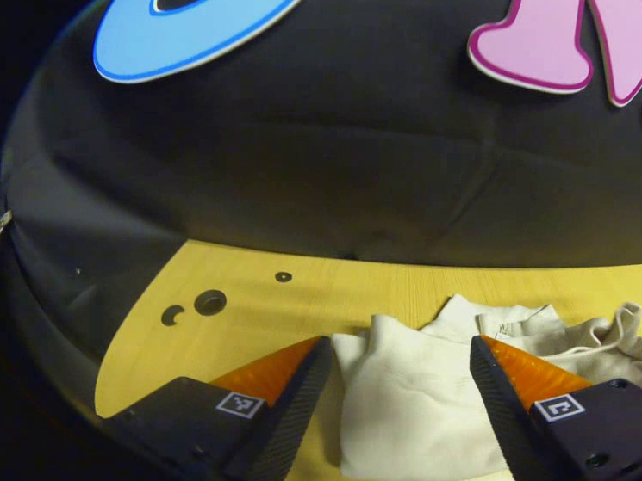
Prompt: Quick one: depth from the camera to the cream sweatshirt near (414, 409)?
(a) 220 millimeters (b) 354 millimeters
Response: a

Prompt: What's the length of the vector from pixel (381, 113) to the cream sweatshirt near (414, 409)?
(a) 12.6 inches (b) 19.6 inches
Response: a

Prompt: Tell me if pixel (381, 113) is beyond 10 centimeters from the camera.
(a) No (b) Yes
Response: b

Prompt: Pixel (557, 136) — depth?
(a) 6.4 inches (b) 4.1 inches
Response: a

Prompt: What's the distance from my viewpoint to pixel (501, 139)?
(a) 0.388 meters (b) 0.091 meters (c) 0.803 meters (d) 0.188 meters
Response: d

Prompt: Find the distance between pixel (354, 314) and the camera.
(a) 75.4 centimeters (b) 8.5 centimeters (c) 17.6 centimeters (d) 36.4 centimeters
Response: d

